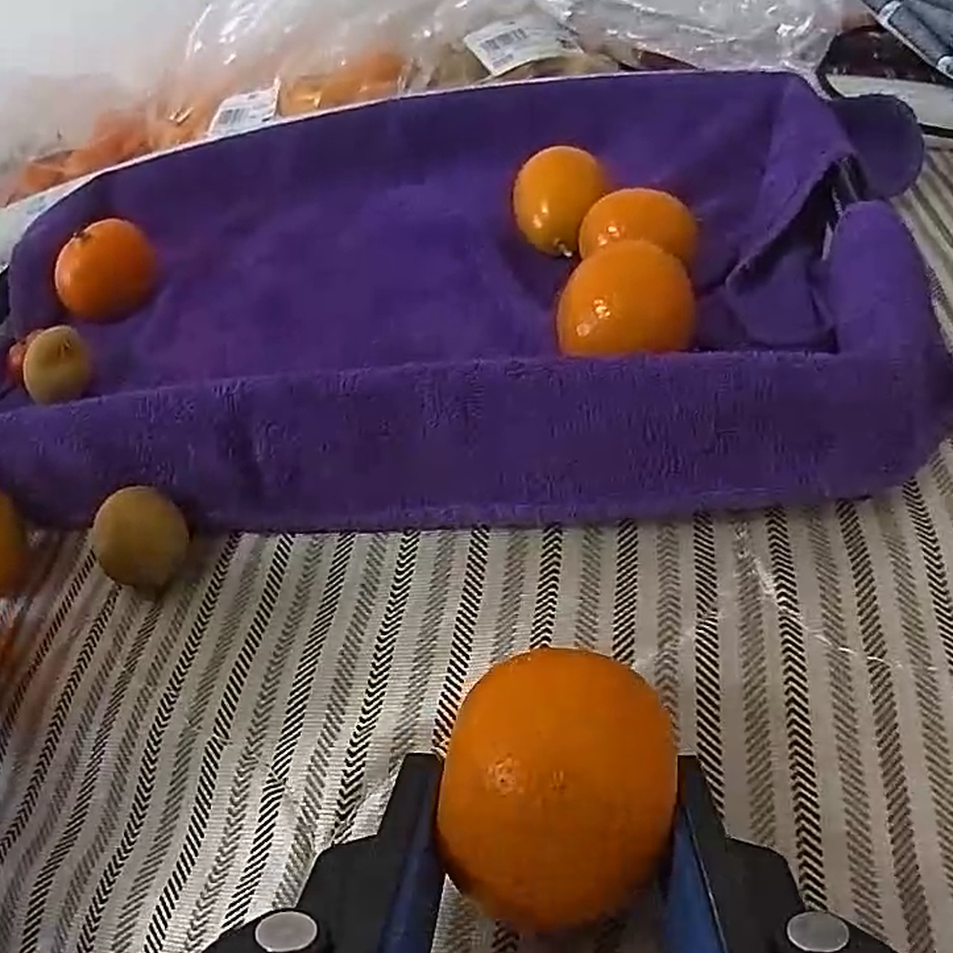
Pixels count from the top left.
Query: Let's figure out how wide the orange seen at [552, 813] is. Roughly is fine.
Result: 3 centimetres.
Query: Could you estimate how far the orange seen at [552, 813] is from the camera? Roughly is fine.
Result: 10 centimetres.
